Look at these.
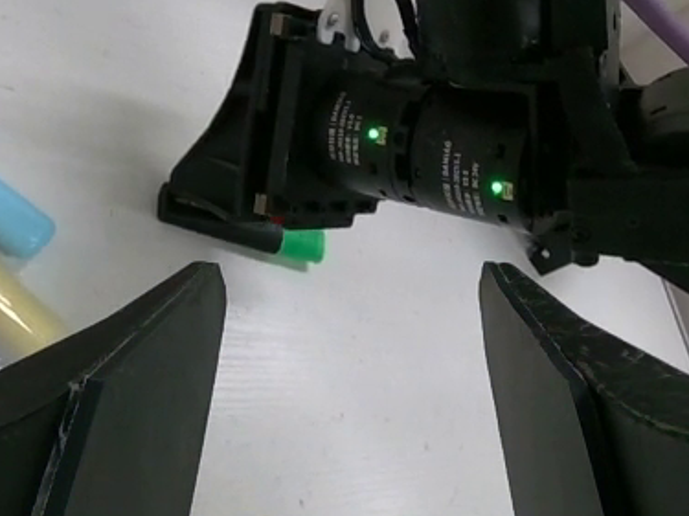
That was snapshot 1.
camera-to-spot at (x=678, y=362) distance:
75.1 centimetres
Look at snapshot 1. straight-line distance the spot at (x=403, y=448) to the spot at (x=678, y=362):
44.2 centimetres
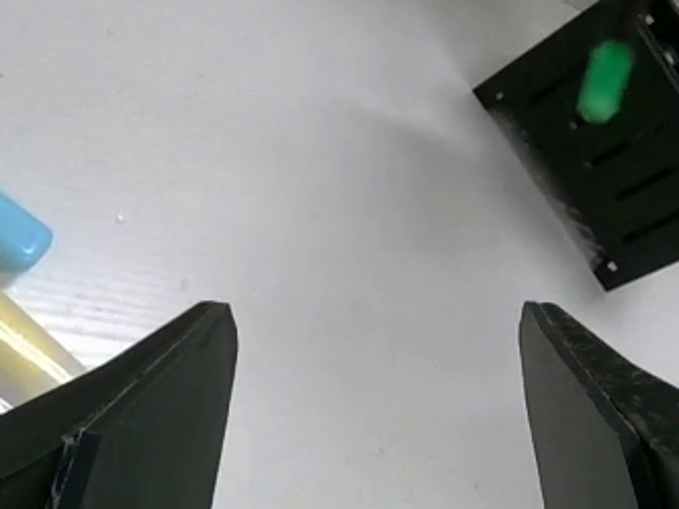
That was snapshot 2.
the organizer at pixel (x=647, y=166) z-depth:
54.4 centimetres
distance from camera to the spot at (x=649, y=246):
56.8 centimetres
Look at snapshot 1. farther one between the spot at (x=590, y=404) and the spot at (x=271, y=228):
the spot at (x=271, y=228)
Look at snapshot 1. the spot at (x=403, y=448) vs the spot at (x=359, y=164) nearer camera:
the spot at (x=359, y=164)
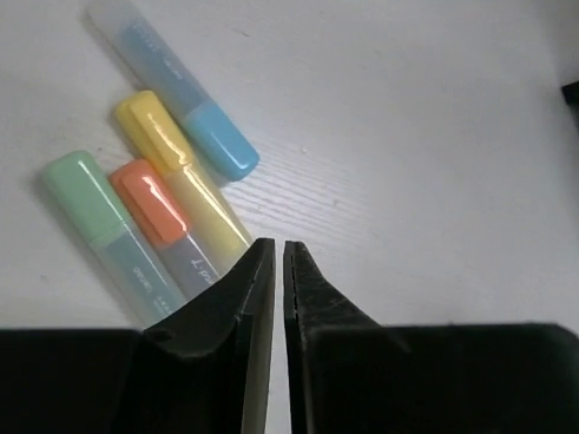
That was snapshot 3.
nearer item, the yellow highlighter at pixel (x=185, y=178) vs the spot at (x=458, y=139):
the yellow highlighter at pixel (x=185, y=178)
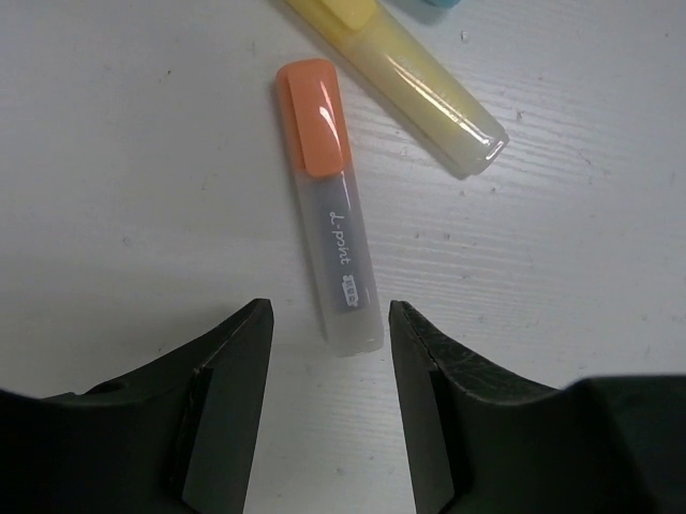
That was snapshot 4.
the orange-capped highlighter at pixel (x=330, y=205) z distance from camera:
16.8 centimetres
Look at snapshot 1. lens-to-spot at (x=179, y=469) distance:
12.1 centimetres
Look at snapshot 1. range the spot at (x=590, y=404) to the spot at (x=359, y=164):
22.7 centimetres
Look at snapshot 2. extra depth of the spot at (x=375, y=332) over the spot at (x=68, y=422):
34.4 centimetres
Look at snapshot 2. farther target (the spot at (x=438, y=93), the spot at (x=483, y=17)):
the spot at (x=483, y=17)
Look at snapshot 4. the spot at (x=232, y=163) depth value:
16.9 centimetres
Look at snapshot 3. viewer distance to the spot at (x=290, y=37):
30.3 centimetres
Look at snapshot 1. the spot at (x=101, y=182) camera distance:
37.8 centimetres
